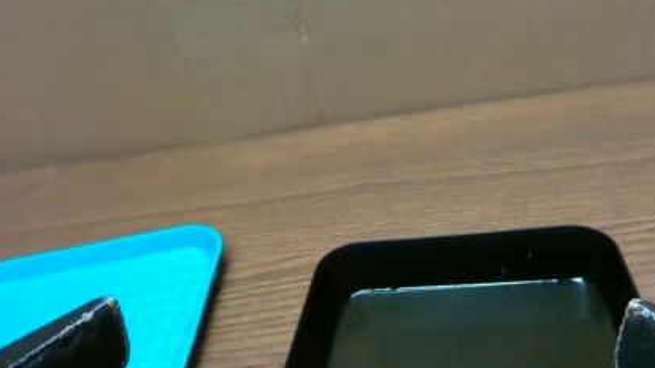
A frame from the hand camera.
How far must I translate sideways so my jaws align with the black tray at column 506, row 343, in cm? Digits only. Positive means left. -7.9
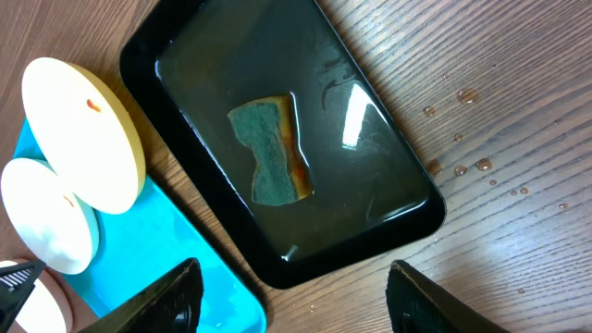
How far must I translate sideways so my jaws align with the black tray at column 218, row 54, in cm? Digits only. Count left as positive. +7.1
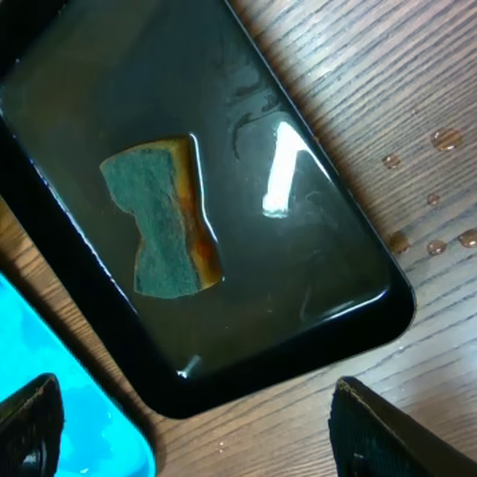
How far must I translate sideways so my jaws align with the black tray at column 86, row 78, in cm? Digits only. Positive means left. +7.1
